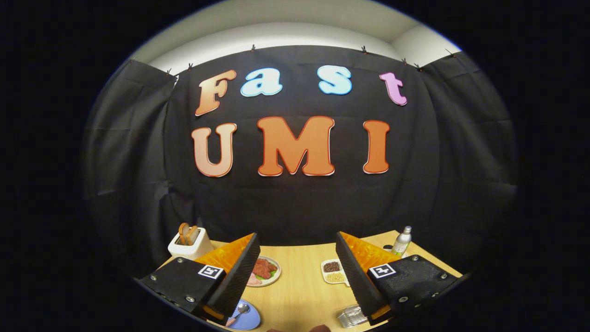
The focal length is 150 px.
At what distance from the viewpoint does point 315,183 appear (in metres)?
0.719

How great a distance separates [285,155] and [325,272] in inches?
23.58

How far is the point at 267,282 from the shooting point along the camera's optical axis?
366 millimetres

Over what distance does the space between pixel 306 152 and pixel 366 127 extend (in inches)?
13.29

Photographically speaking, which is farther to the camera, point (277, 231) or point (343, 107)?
point (277, 231)

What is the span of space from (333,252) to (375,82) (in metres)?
1.031

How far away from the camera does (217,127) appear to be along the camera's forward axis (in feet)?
2.326

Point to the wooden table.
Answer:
[300, 287]

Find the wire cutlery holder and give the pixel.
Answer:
[352,316]

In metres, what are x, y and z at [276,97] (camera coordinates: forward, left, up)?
(0.679, 0.091, 0.392)

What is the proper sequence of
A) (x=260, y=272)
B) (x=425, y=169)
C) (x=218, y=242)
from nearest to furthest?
(x=260, y=272) → (x=218, y=242) → (x=425, y=169)

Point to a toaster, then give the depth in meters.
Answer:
(189, 243), 0.375 meters

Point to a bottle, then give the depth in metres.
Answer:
[402,240], 0.359 metres

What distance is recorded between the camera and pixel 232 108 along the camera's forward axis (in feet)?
2.276

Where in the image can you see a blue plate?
(248,318)

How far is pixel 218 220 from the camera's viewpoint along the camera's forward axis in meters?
0.784

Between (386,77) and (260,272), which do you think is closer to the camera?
(260,272)

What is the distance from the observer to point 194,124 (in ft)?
2.350

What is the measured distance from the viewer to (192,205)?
802 millimetres

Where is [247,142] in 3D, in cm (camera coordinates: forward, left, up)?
(71.2, 23.4, 13.3)

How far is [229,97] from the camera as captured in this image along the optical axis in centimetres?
68.7

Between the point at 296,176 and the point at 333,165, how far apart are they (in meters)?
0.186
